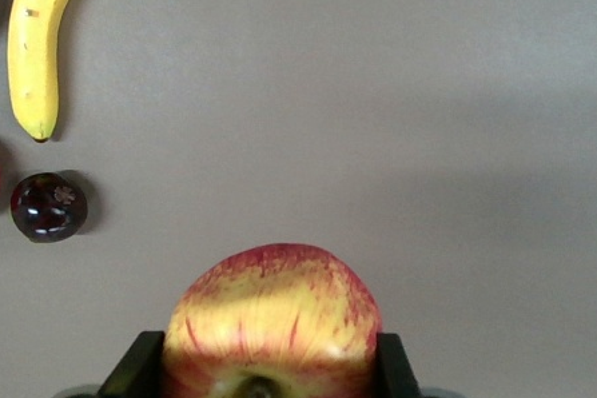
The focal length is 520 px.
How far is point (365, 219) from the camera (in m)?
0.485
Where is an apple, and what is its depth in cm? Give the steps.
Location: (271, 343)
Edges: (162, 364), (375, 371)
Size in pixels = sqrt((375 - 162)**2 + (371 - 364)**2) = 213 px
Physical size ~ 5.7 cm
Distance from the camera = focal length * physical size / size in pixels = 520 * 5.7 / 213 = 13.9 cm
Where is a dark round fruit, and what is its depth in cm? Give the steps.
Location: (48, 205)
Edges: (49, 172), (49, 242)
Size in pixels = 242 - 172 = 70 px
Physical size ~ 5.9 cm
Distance from the camera = focal length * physical size / size in pixels = 520 * 5.9 / 70 = 43.8 cm
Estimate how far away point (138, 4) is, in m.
0.446
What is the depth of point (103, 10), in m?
0.447
